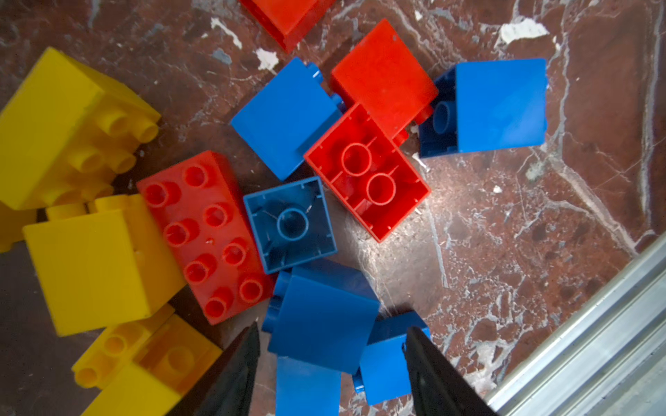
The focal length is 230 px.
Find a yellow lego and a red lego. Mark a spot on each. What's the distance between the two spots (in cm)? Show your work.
Yellow lego: at (109, 275), depth ≈ 8.3 cm
Red lego: at (193, 198), depth ≈ 9.5 cm
Difference across the image ≈ 3.4 cm
Depth difference = 9.5 − 8.3 = 1.2 cm
Total distance = √(difference across the image² + depth difference²) = √(3.4² + 1.2²) = 3.6 cm
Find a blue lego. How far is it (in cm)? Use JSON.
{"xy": [489, 104], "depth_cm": 9.3}
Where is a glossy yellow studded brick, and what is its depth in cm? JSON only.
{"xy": [77, 123], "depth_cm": 7.7}
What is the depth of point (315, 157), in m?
0.097
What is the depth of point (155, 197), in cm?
9.2
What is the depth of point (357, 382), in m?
0.122
